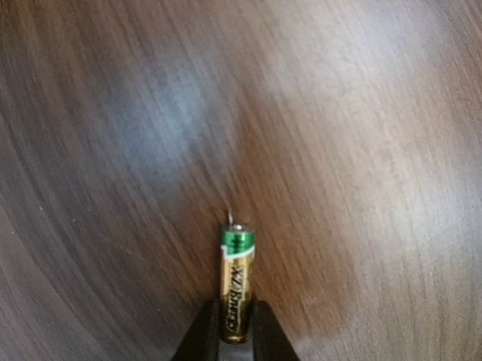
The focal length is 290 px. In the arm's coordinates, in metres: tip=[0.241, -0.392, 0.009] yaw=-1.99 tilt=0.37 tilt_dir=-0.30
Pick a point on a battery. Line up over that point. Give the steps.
Battery: pixel (238, 239)
Spot straight below the gripper: (236, 312)
Error right in the picture: about 0.000 m
Error up in the picture: about 0.030 m
Picture right, in the arm's axes = (cos(yaw), sin(yaw)) = (cos(-1.99), sin(-1.99)) = (-0.407, -0.913)
Picture up, in the arm's axes = (-sin(yaw), cos(yaw)) = (0.913, -0.407)
Move = error right * picture right + error up * picture up = 0.000 * (-0.407, -0.913) + 0.030 * (0.913, -0.407) = (0.027, -0.012) m
Goal = tip + move = (0.241, -0.392) + (0.027, -0.012) = (0.268, -0.404) m
Distance to move = sqrt(0.027^2 + (-0.012)^2) = 0.030 m
Lined up before moving (within 0.02 m)? 0.030 >= 0.02, so no
